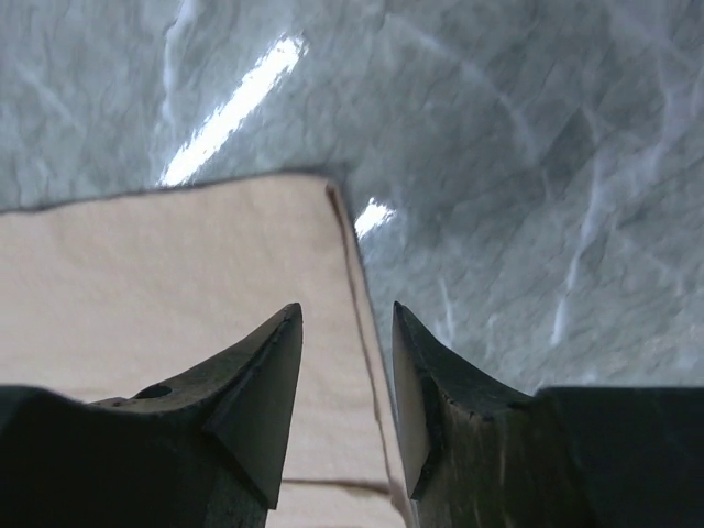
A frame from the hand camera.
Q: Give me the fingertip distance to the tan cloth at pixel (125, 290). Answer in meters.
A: Approximately 0.119 m.
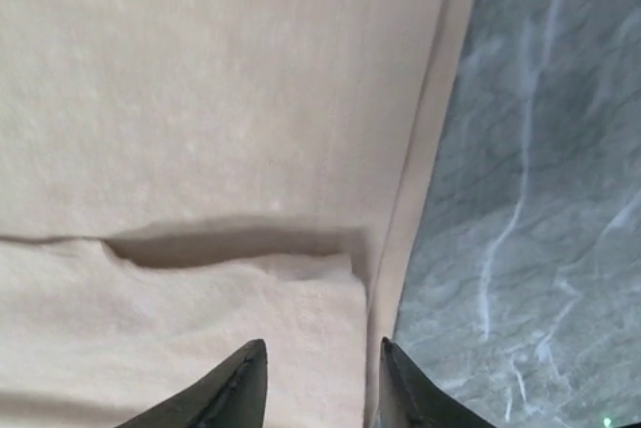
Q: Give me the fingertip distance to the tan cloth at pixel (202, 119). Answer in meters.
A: Approximately 0.074 m.
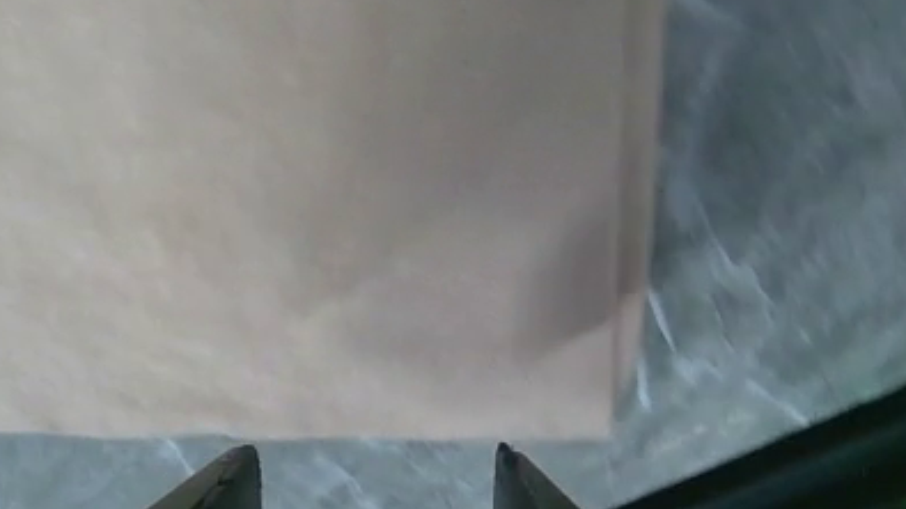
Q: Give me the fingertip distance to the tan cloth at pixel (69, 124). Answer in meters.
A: Approximately 0.075 m.
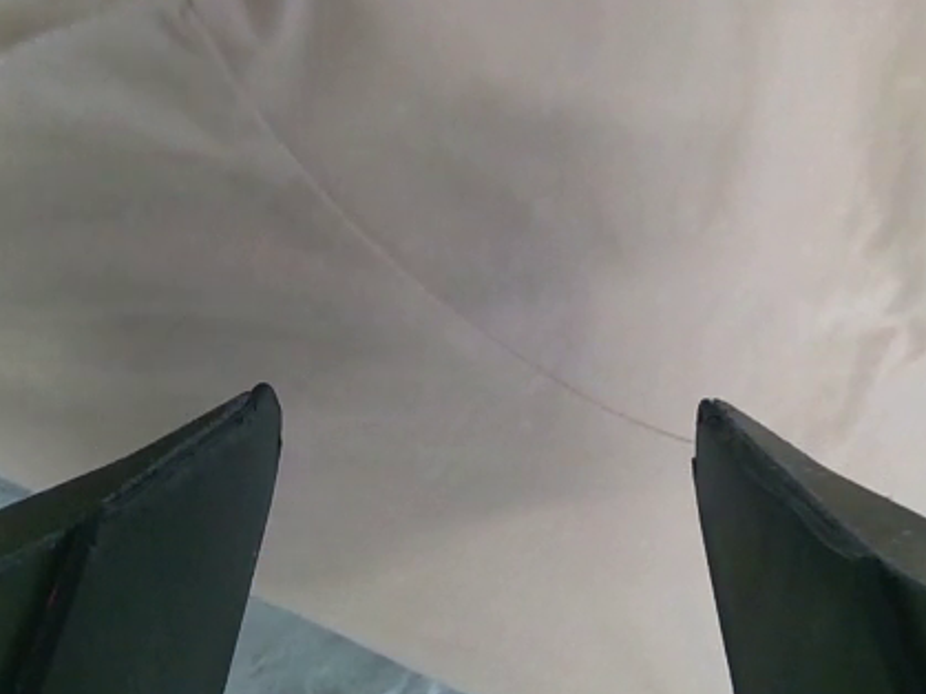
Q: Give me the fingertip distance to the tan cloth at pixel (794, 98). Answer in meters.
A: Approximately 0.121 m.
